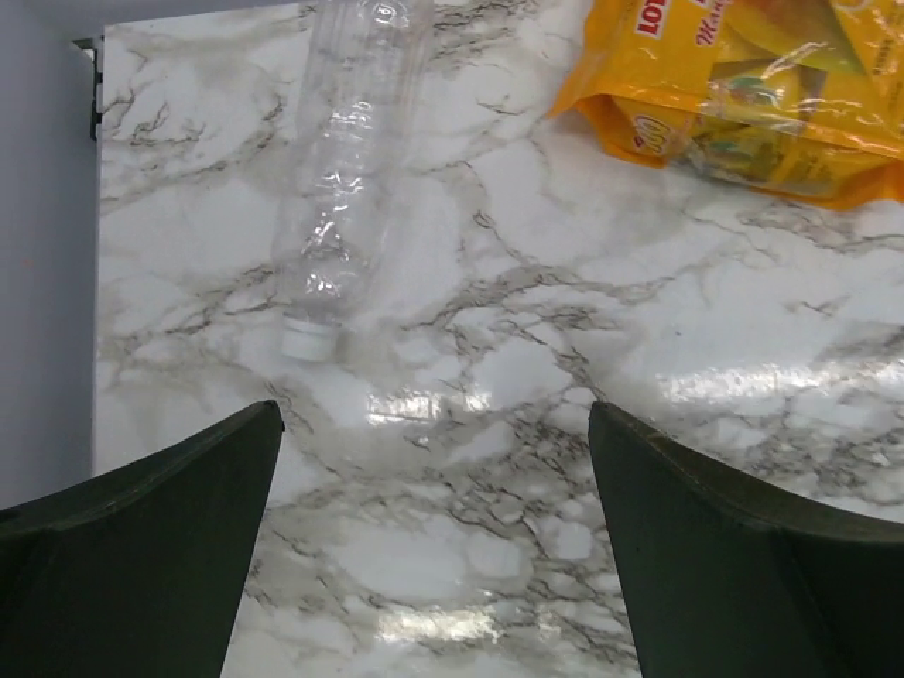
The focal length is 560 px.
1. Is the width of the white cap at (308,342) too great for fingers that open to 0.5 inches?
yes
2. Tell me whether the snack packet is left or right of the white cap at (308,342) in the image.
right
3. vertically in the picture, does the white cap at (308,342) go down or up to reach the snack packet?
up
